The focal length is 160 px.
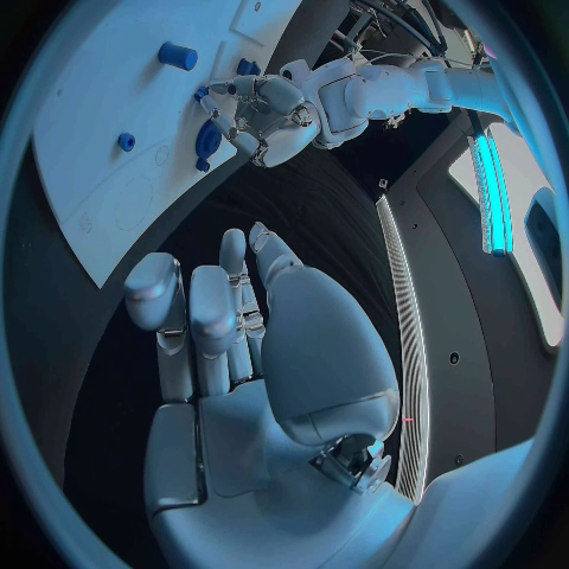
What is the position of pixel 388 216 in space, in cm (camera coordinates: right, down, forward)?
(173.6, -88.2, 213.8)

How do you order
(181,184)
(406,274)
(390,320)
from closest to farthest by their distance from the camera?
(181,184)
(390,320)
(406,274)

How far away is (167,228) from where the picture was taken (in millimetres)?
264

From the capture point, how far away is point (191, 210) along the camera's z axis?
32.6 centimetres

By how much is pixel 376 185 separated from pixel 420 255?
5.410 ft

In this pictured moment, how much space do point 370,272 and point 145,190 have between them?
1.513 metres

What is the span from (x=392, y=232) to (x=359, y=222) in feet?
2.409

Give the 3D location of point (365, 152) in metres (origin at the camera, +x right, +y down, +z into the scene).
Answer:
(1.552, -1.934, 2.284)

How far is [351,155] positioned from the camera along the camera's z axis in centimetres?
235.5

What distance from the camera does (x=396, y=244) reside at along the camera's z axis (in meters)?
1.735

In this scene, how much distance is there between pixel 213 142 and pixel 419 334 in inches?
64.25

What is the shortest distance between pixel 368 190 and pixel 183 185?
3.136m

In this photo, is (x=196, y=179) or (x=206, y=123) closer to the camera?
(x=206, y=123)

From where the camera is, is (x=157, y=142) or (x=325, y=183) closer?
(x=157, y=142)

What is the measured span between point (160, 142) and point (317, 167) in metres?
1.946

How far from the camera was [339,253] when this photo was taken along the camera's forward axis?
114.3cm

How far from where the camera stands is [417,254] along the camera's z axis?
1.390 meters

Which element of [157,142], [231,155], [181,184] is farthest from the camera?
[231,155]

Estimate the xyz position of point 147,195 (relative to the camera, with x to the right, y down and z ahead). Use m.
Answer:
(-0.182, -0.098, 0.160)

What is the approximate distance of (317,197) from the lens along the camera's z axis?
1.340 metres

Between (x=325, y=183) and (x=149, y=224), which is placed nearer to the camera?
(x=149, y=224)

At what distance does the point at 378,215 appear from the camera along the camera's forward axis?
2.359 meters

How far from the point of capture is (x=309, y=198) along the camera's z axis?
1.262 metres
